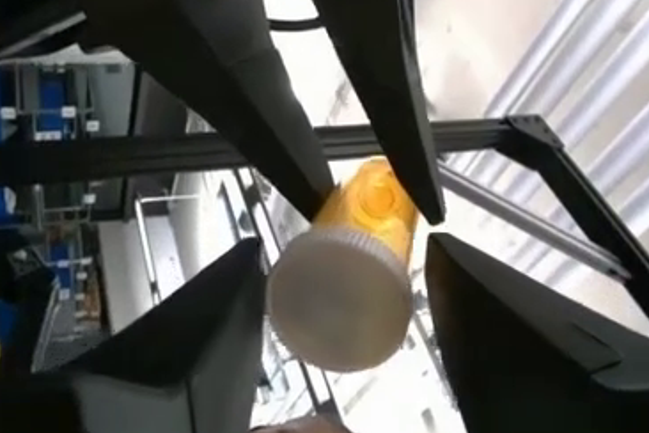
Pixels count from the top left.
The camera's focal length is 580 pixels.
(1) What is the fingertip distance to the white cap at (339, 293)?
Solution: 1.2 centimetres
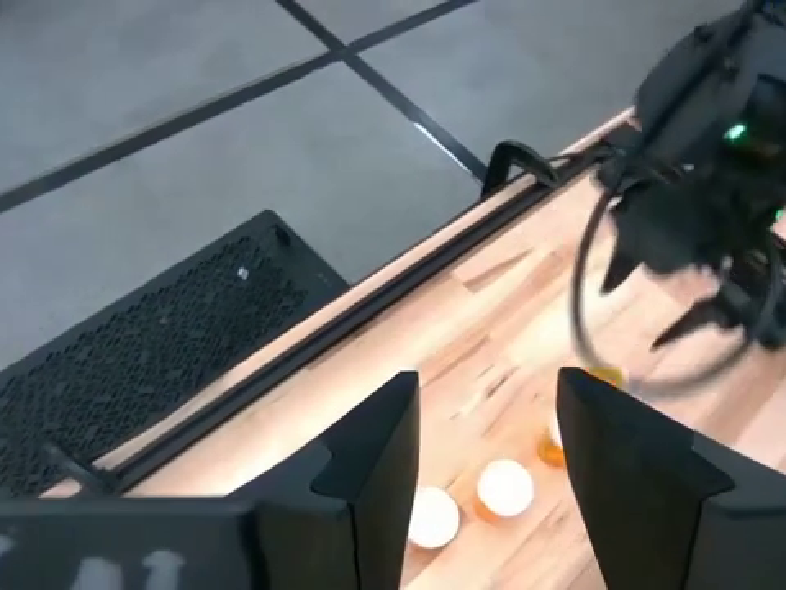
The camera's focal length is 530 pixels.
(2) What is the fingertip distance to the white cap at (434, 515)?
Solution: 35.8 centimetres
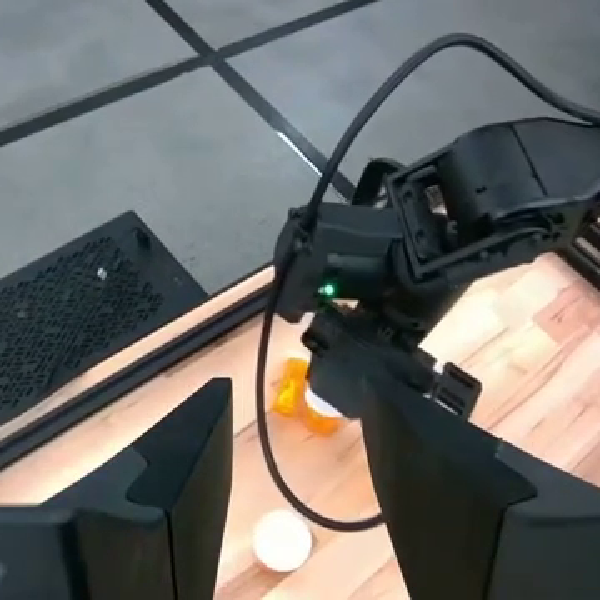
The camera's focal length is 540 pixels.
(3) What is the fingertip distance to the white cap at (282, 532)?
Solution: 36.0 centimetres
